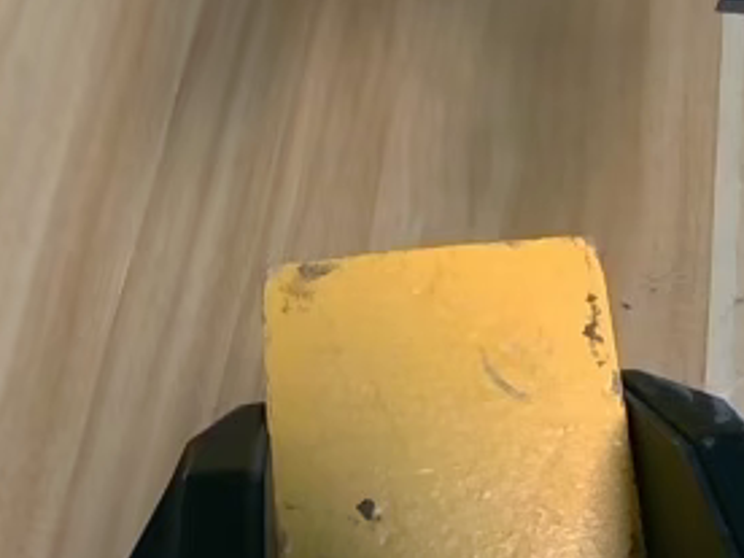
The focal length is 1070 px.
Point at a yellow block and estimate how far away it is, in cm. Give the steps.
Location: (446, 429)
Edges: (271, 441), (624, 416)
Size in the image = sqrt((624 - 271)**2 + (441 - 416)**2) = 354 px
Physical size ~ 3.9 cm
Depth = focal length * physical size / size in the image = 1070 * 3.9 / 354 = 11.8 cm
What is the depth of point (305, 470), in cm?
11.8
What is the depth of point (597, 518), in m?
0.11
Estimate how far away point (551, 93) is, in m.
0.26
